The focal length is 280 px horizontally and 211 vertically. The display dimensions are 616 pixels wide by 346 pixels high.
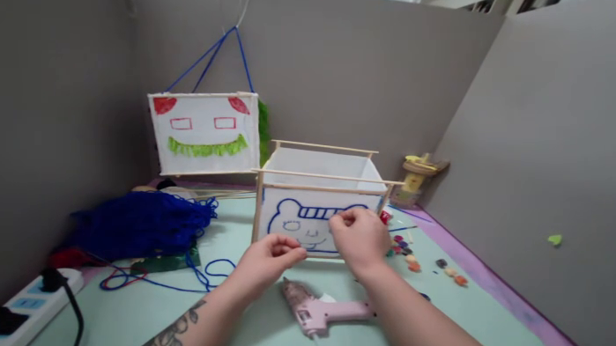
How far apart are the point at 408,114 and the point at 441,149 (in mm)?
514

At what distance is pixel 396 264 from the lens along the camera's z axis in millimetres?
531

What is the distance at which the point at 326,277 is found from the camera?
453 mm

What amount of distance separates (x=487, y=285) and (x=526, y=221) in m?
0.180

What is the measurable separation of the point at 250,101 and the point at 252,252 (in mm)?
351

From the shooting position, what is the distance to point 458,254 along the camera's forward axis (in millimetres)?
615

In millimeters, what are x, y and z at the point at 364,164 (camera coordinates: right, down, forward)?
(122, -25, 622)

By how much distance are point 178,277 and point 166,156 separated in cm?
28.9

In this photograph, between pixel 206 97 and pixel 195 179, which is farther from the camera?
pixel 195 179

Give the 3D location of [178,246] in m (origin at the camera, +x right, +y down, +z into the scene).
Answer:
(-0.222, 0.169, 0.450)

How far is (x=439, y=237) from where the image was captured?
67.7 cm

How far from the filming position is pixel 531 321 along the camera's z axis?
44.5cm

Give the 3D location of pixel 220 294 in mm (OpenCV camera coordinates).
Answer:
(-101, 185, 297)

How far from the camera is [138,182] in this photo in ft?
2.082

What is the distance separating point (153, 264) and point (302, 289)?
24.2 centimetres

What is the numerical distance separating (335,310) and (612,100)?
63.1 centimetres

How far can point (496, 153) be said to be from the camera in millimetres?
628

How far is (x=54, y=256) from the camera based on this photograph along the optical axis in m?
0.372

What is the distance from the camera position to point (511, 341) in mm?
403

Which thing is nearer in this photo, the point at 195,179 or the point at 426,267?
the point at 426,267
